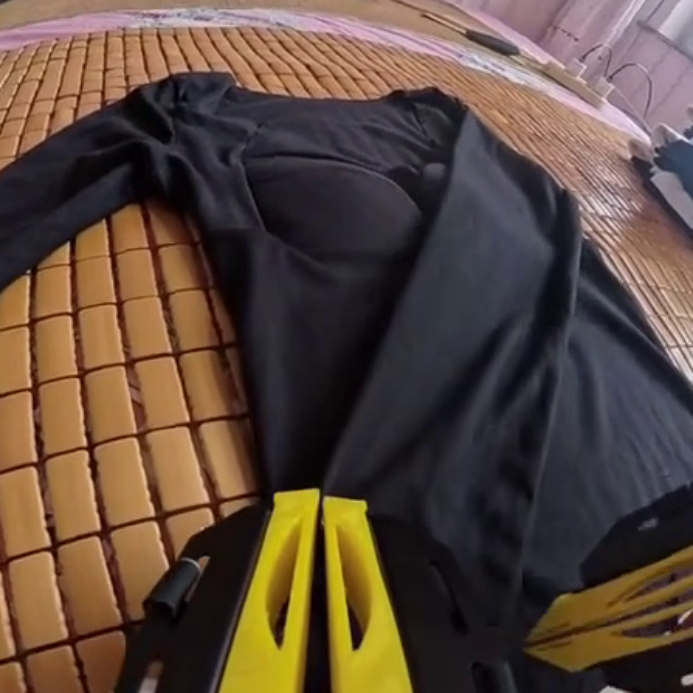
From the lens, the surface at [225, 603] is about 7.2 centimetres away.
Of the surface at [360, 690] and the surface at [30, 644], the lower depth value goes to the surface at [360, 690].
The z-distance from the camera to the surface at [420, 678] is 5.8 centimetres.
